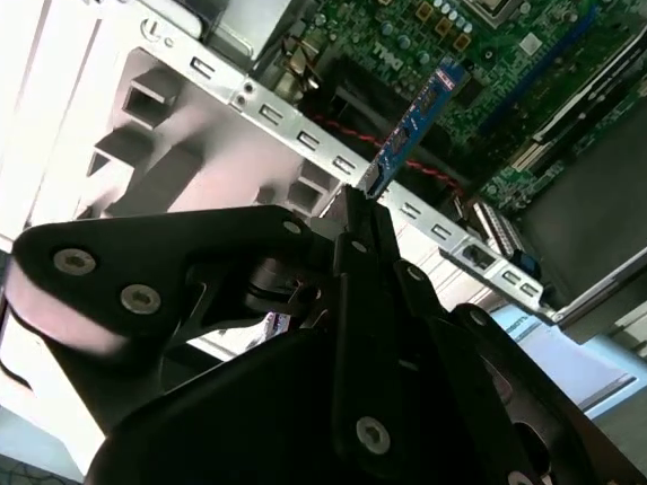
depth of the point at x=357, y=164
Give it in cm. 22.9 cm.
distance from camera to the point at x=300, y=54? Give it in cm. 31.9 cm.
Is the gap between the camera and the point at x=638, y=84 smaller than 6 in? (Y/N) N.
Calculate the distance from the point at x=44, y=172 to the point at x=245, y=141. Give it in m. 0.209 m.
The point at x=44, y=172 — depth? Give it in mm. 438 mm.
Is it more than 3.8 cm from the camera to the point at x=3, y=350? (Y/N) Y.
